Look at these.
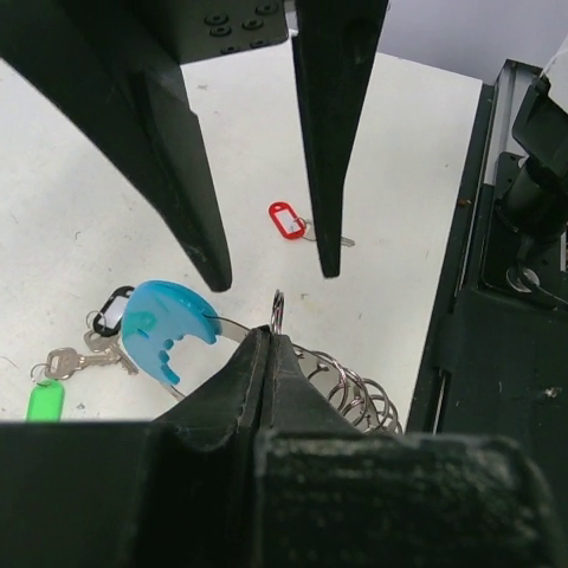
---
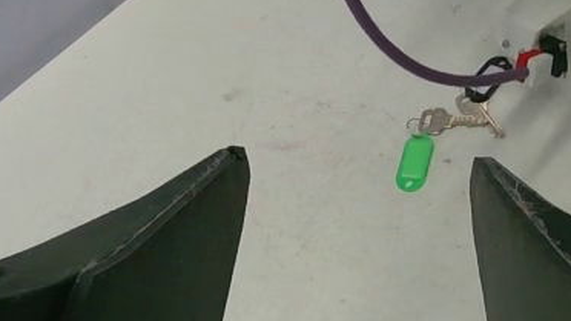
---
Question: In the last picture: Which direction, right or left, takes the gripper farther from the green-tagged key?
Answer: left

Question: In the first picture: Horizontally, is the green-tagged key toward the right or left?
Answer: left

